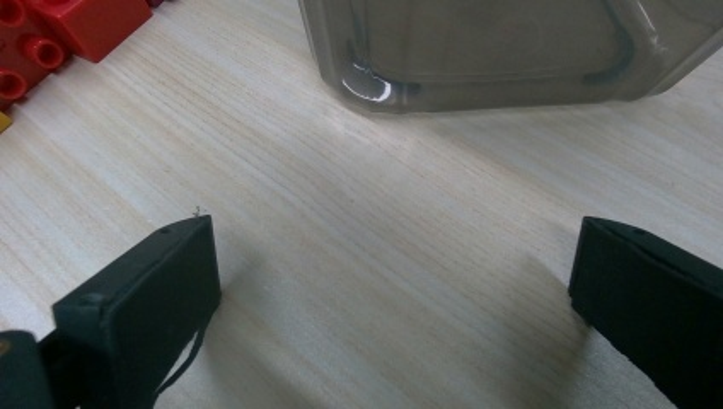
### Give me the depth of pixel (116, 138). No need to be exact.
Approx. 0.12 metres

### Which is closer to the camera if you compare pixel (185, 72) and pixel (111, 201)?
Pixel (111, 201)

### Identify the one closer to the camera: pixel (52, 357) or pixel (87, 218).
Pixel (52, 357)

### Estimate how far from the lens pixel (364, 28) is. No need to be exact.
Approx. 0.13 metres

### Along the viewing direction, how far away is pixel (215, 384)? No need to be exact.
Approx. 0.09 metres

### Checking: how far is pixel (215, 384) from pixel (364, 28)? No need to be exact.
Approx. 0.12 metres

### How much distance lies between pixel (111, 201) and pixel (185, 72), point to point? No need to be exact.
Approx. 0.05 metres

